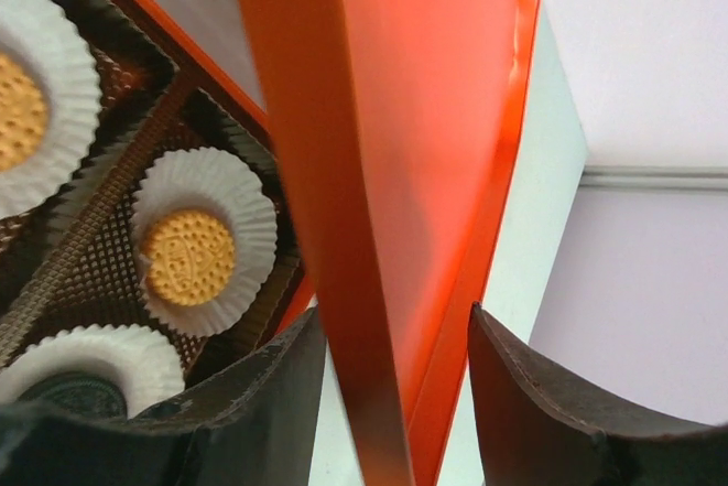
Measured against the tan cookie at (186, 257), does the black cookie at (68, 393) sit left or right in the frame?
Left.
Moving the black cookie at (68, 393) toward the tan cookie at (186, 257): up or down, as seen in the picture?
Up.
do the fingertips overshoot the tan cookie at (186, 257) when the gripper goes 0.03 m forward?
No.
